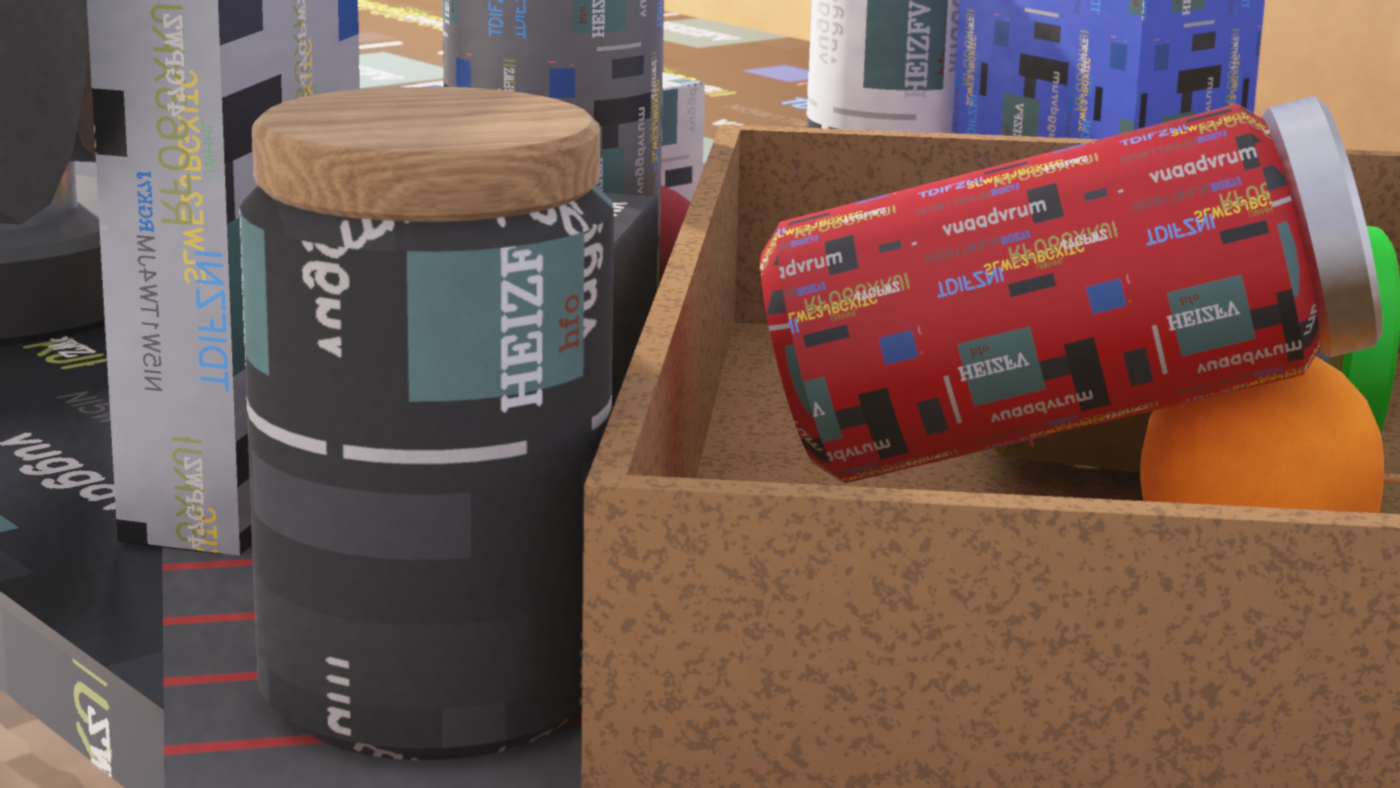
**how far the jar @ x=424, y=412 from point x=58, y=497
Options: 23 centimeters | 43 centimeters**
23 centimeters

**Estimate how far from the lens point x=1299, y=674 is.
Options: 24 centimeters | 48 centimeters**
48 centimeters

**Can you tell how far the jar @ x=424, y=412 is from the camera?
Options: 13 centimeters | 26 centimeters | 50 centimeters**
50 centimeters

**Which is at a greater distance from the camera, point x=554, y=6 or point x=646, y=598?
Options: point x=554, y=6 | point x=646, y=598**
point x=554, y=6

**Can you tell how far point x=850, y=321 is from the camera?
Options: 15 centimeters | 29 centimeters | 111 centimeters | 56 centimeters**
56 centimeters

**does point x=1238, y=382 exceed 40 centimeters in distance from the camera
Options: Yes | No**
Yes

